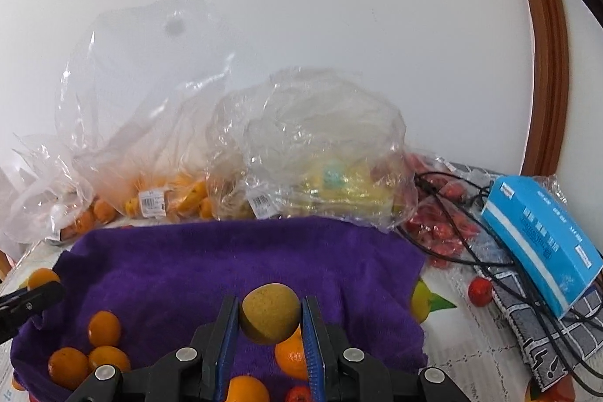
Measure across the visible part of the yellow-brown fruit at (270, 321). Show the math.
Actual span ≈ 2.7 cm
Edge pixels: (270, 283), (270, 345)
Apparent span = 345 − 283 = 62 px
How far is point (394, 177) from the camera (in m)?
0.206
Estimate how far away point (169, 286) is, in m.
0.256
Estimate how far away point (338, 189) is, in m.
0.238
